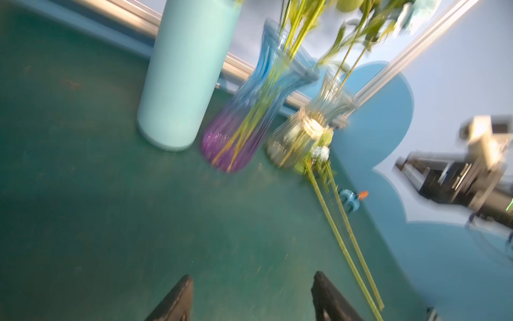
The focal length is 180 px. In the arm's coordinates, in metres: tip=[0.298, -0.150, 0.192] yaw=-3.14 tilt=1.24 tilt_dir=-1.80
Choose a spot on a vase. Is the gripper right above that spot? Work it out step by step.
Vase: pixel (234, 135)
Going straight down, the gripper lands at: (170, 305)
Offset right in the image ≈ 0.019 m
Offset up in the image ≈ 0.203 m
Image right, in the arm's axes = (cos(yaw), sin(yaw)) = (cos(-3.14), sin(-3.14)) = (-1.000, -0.002)
Image up, in the arm's axes = (-sin(yaw), cos(yaw)) = (0.002, -1.000)
Move = offset right × image right + offset up × image up = 0.019 × (-1.000, -0.002) + 0.203 × (0.002, -1.000) = (-0.019, -0.203) m
Target = tip + move = (0.298, -0.150) + (-0.019, -0.203) = (0.279, -0.353) m
Distance to move = √((-0.019)² + (-0.203)²) = 0.204 m
Lined up (within 0.02 m)? 0.204 ≥ 0.02, so no
